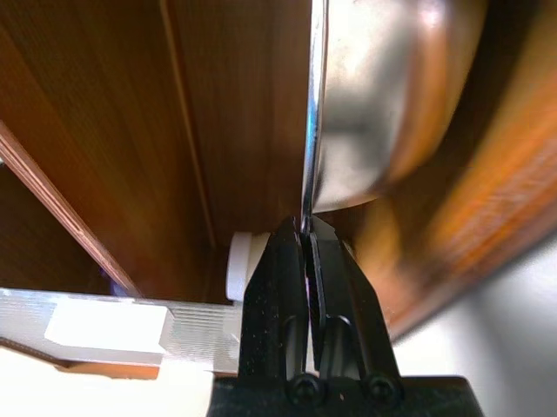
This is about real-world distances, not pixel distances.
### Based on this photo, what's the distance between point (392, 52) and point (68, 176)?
approx. 13.3 centimeters

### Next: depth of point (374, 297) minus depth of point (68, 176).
approx. -6.8 centimeters

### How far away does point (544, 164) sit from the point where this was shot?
approx. 9.5 centimeters

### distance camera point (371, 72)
approx. 7.5 centimeters

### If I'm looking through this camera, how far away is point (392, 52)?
approx. 7.8 centimeters

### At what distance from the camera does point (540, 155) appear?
approx. 9.5 centimeters

